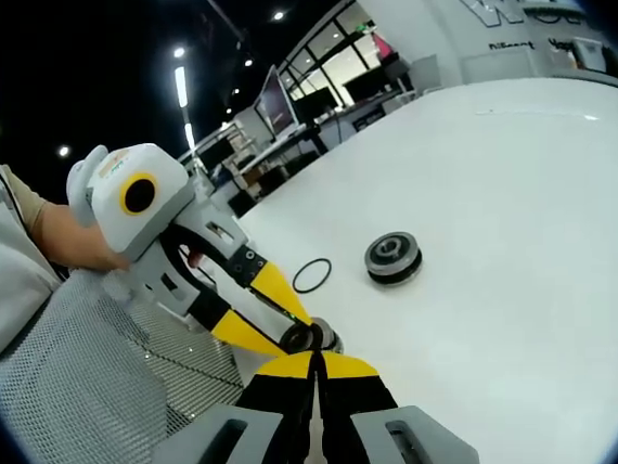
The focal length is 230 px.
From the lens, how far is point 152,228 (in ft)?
0.447

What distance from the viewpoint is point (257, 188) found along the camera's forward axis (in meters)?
3.809

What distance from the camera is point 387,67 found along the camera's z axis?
1.913 m

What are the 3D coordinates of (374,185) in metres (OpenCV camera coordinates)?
(0.093, -0.066, 0.313)

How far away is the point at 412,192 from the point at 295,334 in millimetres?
200

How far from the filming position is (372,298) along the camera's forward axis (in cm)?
15.8

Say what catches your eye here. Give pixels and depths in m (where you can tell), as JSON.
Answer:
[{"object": "metal wheel", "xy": [314, 339], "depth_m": 0.131}, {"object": "loose ring", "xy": [296, 280]}]

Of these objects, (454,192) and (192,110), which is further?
(192,110)

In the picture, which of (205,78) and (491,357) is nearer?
(491,357)

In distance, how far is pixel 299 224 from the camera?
0.341 m

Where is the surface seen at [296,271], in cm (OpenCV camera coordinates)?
(-1.4, 4.2, 24.4)

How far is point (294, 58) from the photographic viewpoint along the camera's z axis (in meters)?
3.558

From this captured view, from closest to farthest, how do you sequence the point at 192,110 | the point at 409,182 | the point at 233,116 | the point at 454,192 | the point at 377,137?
1. the point at 454,192
2. the point at 409,182
3. the point at 377,137
4. the point at 192,110
5. the point at 233,116

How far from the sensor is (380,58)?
186.9cm

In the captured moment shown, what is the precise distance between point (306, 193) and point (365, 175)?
13.7 centimetres

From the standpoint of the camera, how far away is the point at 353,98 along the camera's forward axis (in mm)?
2997

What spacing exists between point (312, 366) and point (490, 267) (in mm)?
127

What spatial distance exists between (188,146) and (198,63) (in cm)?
253.6
